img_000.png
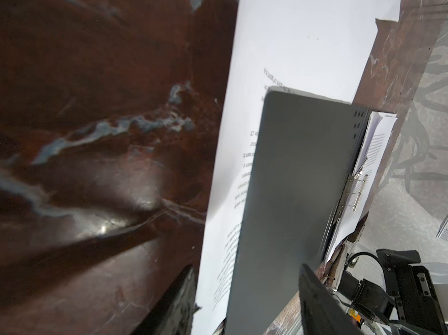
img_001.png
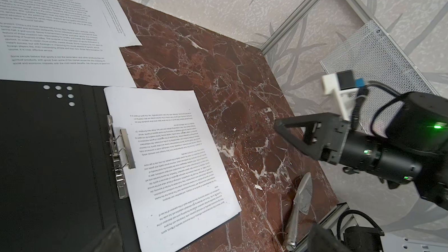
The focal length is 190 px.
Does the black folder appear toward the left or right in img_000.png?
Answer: Right
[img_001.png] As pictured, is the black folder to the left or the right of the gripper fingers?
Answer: Left
